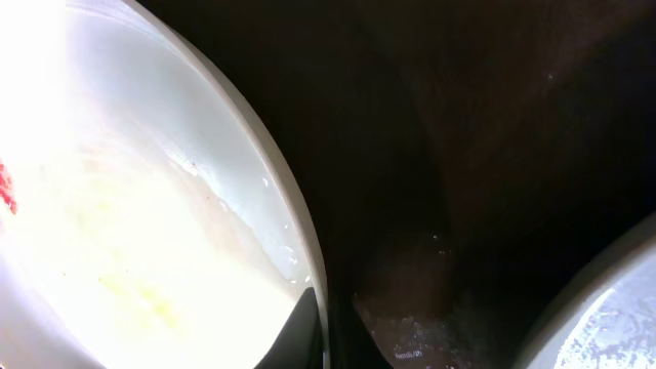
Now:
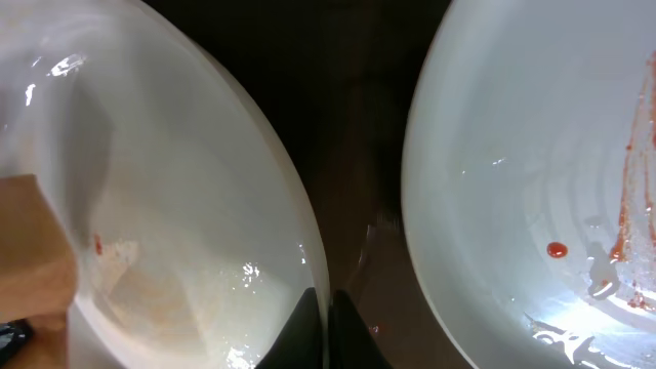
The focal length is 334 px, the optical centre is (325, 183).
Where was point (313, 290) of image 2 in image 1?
on the gripper
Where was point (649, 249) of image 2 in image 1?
out of view
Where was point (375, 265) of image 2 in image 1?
out of view
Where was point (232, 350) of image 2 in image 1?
out of view
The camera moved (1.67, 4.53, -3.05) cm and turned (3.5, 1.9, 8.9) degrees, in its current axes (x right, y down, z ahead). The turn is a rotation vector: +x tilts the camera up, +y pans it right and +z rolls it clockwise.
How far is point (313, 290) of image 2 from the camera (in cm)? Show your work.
In image 1: it moves with the camera, so can't triangulate
Depth ≈ 8.9 cm
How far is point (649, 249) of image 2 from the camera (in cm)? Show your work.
In image 1: out of view, so can't triangulate
Depth ≈ 10.2 cm
